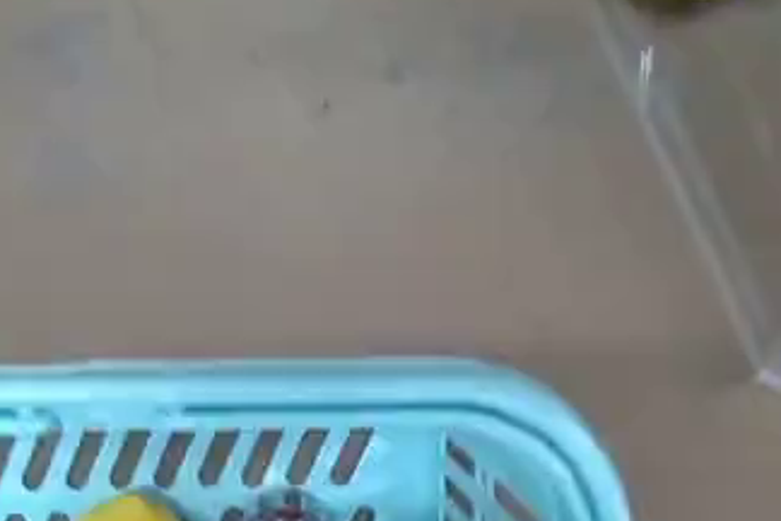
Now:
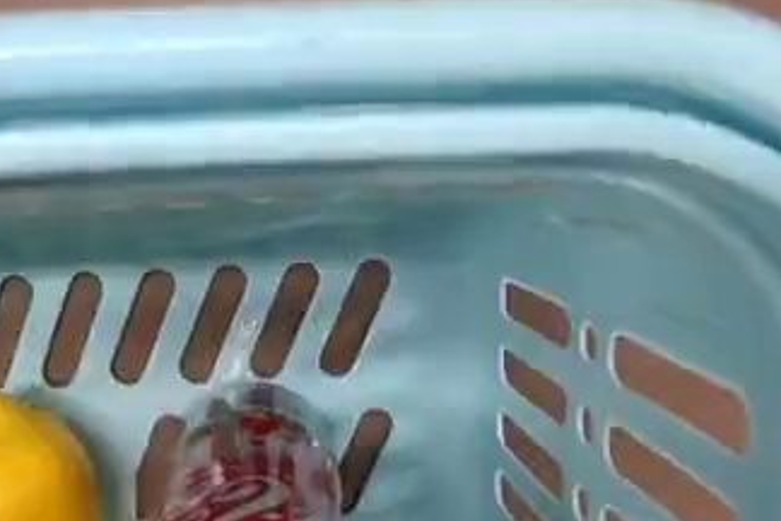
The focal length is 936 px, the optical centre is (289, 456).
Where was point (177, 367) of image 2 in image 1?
[239, 478]
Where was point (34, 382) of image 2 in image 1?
[148, 484]
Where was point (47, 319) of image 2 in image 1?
[158, 449]
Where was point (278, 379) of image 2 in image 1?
[303, 486]
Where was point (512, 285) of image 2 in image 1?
[448, 439]
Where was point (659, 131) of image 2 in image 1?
[478, 421]
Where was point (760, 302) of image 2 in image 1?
[533, 478]
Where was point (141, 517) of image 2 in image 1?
out of view
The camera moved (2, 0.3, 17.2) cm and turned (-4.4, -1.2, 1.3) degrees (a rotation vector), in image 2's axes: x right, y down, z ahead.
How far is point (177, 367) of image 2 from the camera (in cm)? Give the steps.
In image 1: (239, 478)
Lens distortion: small
With the camera's turn undone = (239, 478) rotated by (4.4, 1.2, -1.3) degrees = (258, 407)
Parallax in x = 258 - 177 = 81 px
Pixels from centre = 258 - 289 = -31 px
Depth = (focal length * move right - pixels from centre * move ahead) / parallax = (936 * 2 - (-31) * 17.2) / 81 = (1872 - (-533.2)) / 81 = 2405.2 / 81 = 29.7 cm
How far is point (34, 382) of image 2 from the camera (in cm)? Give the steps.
In image 1: (148, 484)
Lens distortion: small
With the camera's turn undone = (148, 484) rotated by (4.4, 1.2, -1.3) degrees = (168, 415)
Parallax in x = 168 - 34 = 134 px
Pixels from centre = 168 - 289 = -121 px
Depth = (focal length * move right - pixels from centre * move ahead) / parallax = (936 * 2 - (-121) * 17.2) / 134 = (1872 - (-2081.2)) / 134 = 3953.2 / 134 = 29.5 cm
